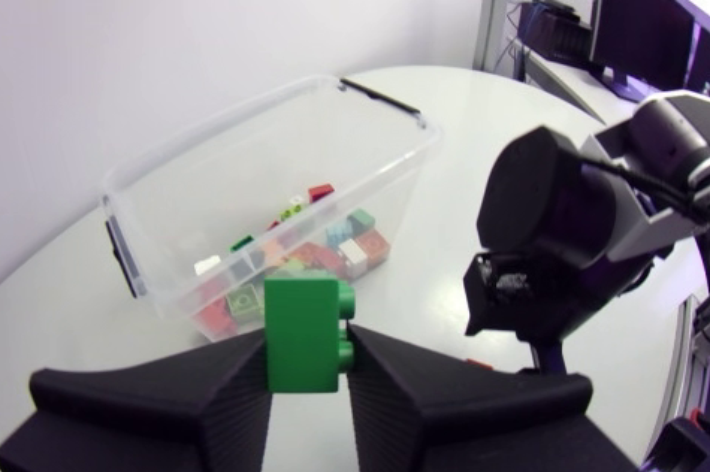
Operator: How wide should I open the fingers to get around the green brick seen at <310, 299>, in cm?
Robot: About 2.2 cm.
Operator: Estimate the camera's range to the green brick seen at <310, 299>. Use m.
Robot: 0.093 m or so.
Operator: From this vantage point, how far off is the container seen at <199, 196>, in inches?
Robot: Maybe 13.8 in.
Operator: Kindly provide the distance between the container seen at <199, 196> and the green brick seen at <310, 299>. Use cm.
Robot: Estimated: 29.3 cm.
